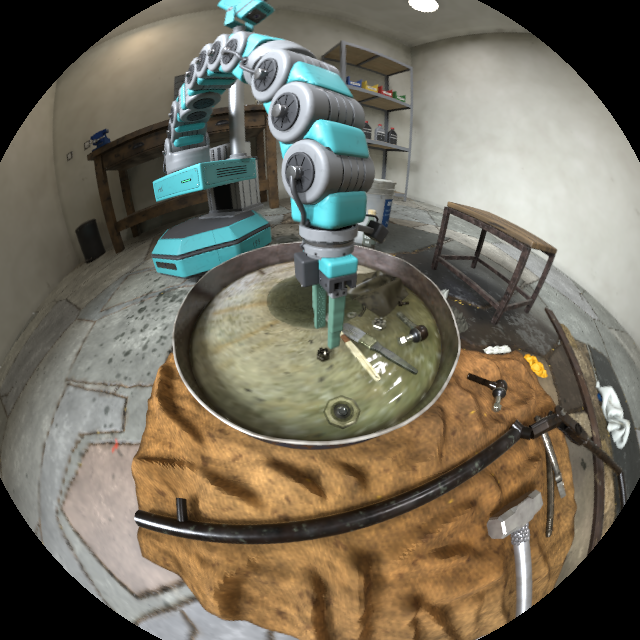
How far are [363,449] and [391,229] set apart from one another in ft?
3.686

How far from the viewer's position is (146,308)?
1.737 feet

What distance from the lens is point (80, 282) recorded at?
2.597 feet

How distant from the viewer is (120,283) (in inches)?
27.11

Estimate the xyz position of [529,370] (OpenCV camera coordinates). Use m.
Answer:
(0.508, 0.123, 0.334)

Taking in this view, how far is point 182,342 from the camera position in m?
0.361

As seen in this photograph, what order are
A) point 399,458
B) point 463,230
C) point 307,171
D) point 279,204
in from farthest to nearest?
1. point 279,204
2. point 463,230
3. point 399,458
4. point 307,171

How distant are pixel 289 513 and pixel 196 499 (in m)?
0.132

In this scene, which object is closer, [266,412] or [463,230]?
[266,412]

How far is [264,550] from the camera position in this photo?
145 mm

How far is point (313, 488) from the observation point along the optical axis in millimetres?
209

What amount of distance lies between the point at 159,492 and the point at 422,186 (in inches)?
130.11

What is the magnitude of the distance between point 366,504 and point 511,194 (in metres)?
2.553

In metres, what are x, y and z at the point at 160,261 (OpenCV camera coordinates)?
(-0.540, -0.198, 0.570)

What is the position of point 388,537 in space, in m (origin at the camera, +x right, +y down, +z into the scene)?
(0.085, 0.270, 0.158)

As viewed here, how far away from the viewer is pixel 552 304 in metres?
0.570

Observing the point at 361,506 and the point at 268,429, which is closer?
the point at 361,506

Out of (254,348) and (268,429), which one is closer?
(268,429)

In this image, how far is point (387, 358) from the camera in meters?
0.367

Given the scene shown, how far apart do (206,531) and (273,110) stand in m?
0.461

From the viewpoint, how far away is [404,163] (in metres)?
2.239

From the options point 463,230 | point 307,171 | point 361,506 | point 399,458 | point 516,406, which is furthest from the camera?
point 463,230

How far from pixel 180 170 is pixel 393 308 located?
27.75 inches
